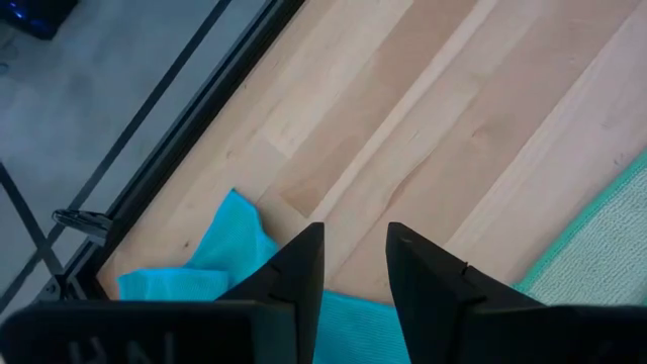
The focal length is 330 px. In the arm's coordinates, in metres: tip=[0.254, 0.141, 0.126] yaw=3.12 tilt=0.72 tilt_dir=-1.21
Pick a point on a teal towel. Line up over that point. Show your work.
Teal towel: pixel (218, 257)
Where the gripper would land: (402, 267)
Offset right in the image ≈ -0.151 m
Offset up in the image ≈ 0.013 m
Image right, in the arm's axes = (cos(yaw), sin(yaw)) = (cos(3.12), sin(3.12)) = (-1.000, 0.022)
Image up, in the arm's axes = (-sin(yaw), cos(yaw)) = (-0.022, -1.000)
Move = offset right × image right + offset up × image up = -0.151 × (-1.000, 0.022) + 0.013 × (-0.022, -1.000) = (0.151, -0.016) m
New position = tip + move = (0.254, 0.141) + (0.151, -0.016) = (0.405, 0.125) m
Length of the move = √(0.151² + (-0.016)²) = 0.152 m
Lined up before moving (within 0.02 m)? 0.152 ≥ 0.02, so no
